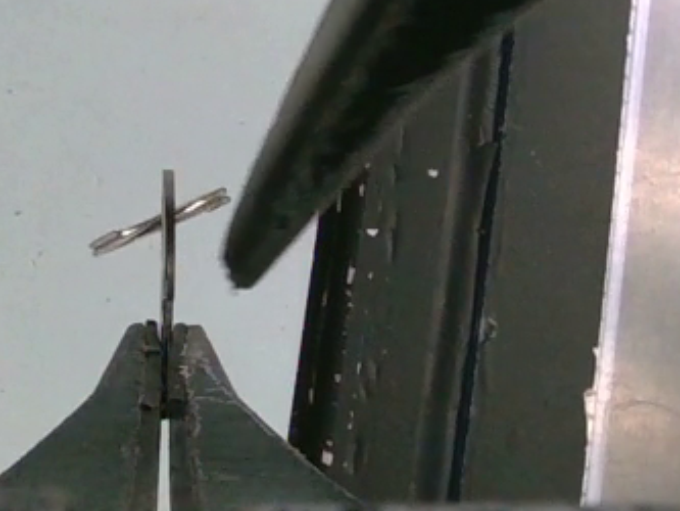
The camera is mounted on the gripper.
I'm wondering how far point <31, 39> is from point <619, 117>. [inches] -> 10.4 inches.
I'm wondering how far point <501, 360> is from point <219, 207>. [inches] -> 5.5 inches.
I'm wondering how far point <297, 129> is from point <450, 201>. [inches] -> 12.3 inches.
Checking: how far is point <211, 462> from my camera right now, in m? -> 0.085 metres.
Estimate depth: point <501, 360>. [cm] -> 39.6 centimetres.
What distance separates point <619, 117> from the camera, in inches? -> 16.7 inches.
